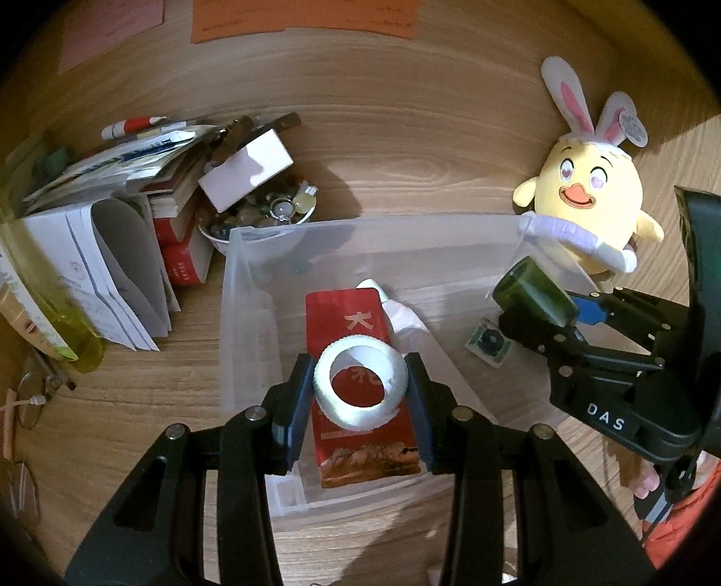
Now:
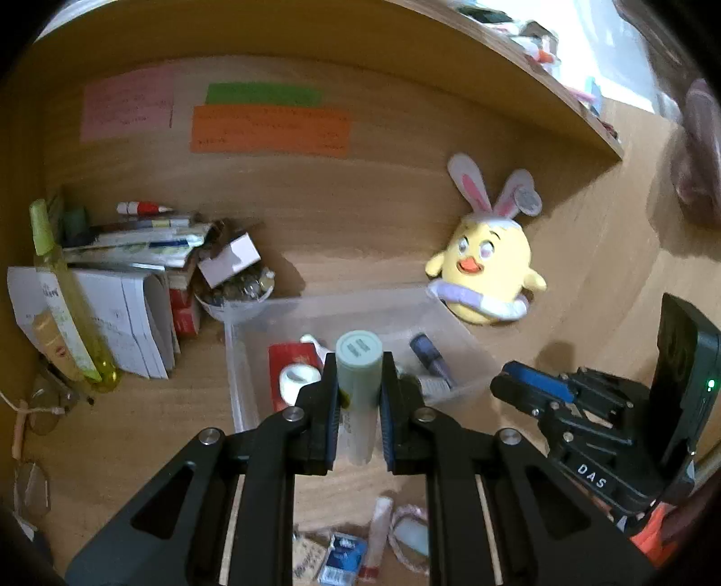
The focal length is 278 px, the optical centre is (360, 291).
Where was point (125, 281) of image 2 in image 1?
[70, 215]
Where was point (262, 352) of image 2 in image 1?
[297, 305]
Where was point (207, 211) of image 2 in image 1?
[219, 114]
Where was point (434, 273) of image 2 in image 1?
[525, 204]
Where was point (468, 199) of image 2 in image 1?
[565, 116]
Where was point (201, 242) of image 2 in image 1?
[194, 140]
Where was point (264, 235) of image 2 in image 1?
[301, 140]
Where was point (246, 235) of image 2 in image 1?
[270, 133]
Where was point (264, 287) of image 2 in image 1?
[300, 208]
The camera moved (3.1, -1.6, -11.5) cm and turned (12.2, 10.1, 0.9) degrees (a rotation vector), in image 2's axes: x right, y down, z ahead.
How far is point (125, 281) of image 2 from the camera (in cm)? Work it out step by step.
Same point in image 1: (70, 215)
Lens distortion: too large to triangulate
Estimated depth ≈ 17.7 cm
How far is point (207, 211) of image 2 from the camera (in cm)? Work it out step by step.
Same point in image 1: (219, 114)
Lens distortion: too large to triangulate
Estimated depth ≈ 32.0 cm
